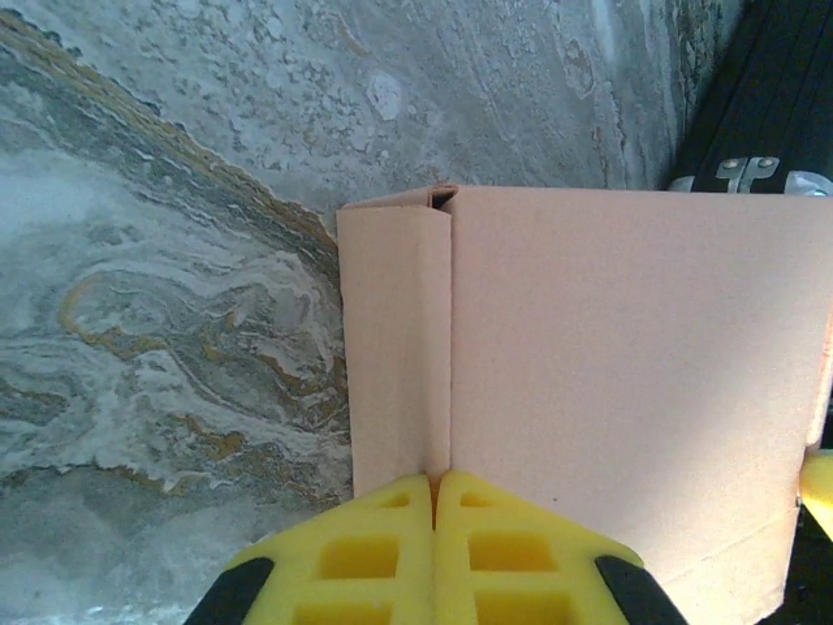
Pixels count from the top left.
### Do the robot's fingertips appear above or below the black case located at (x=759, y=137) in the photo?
below

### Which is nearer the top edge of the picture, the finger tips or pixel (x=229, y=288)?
pixel (x=229, y=288)

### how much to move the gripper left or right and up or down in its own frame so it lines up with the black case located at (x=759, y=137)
right: 14.5 cm and up: 4.6 cm

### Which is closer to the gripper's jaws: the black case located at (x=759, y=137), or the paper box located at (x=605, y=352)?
paper box

